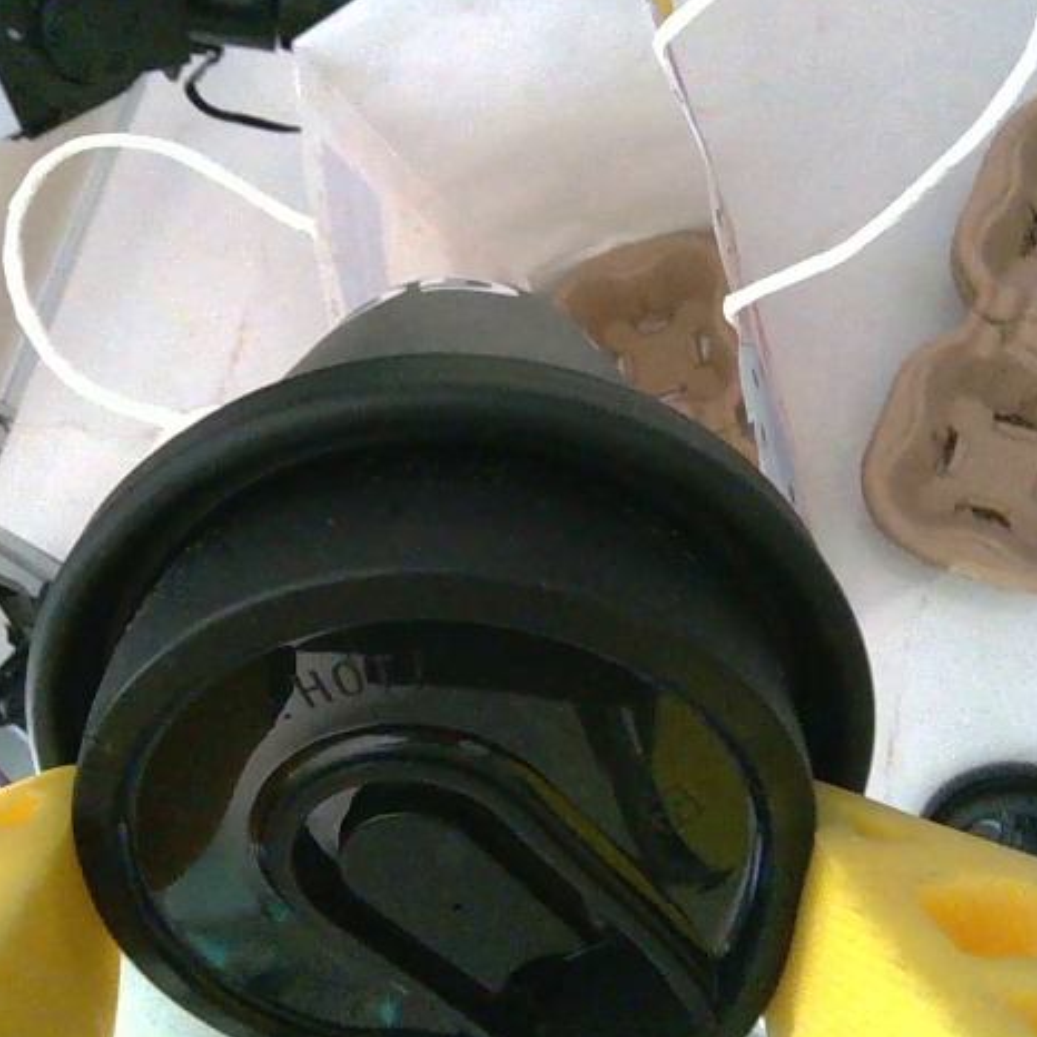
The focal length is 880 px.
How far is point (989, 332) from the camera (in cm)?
37.3
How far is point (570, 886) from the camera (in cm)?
8.0
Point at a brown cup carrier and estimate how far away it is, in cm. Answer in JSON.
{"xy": [1009, 446], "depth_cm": 39.3}
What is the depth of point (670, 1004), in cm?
8.5
